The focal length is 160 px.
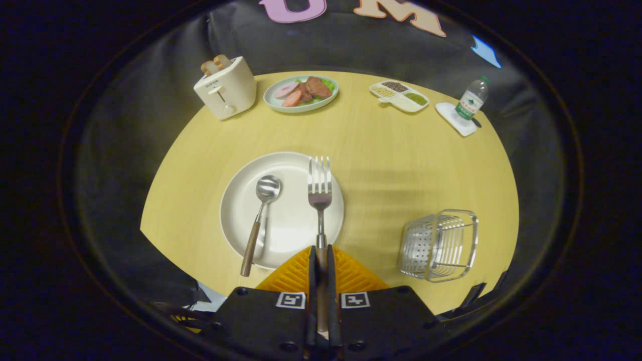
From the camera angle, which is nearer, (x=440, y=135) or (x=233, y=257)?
(x=233, y=257)

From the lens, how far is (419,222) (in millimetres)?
202

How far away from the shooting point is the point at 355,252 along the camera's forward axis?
0.758 feet

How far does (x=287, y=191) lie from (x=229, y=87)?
35.0 centimetres

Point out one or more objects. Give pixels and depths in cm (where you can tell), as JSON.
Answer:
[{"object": "cream toaster", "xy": [226, 89], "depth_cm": 29.2}, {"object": "pale yellow round wooden counter", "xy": [381, 145], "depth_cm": 31.3}, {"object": "round white ceramic plate", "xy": [235, 220], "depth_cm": 25.1}, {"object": "brown wooden handle", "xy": [252, 242], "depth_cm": 21.3}, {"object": "chrome wire cutlery holder", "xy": [441, 244]}, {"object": "silver steel fork", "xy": [319, 193]}]

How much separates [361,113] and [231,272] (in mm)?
480

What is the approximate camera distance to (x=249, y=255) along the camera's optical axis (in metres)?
0.199

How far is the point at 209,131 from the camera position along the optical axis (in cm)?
38.3

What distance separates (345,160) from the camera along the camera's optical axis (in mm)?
301

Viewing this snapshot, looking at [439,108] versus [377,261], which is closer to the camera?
[377,261]

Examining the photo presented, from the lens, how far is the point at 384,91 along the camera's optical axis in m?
0.379

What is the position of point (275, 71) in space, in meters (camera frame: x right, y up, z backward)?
(-0.240, 0.648, -0.581)

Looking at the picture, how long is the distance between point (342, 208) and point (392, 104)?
0.353 m

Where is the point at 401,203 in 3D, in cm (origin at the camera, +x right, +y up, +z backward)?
(13.2, -3.2, -25.9)

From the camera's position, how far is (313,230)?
0.805 feet

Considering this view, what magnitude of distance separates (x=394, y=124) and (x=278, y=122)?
28.1 cm

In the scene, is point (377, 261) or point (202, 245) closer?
point (377, 261)

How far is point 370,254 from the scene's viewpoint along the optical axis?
0.747 ft
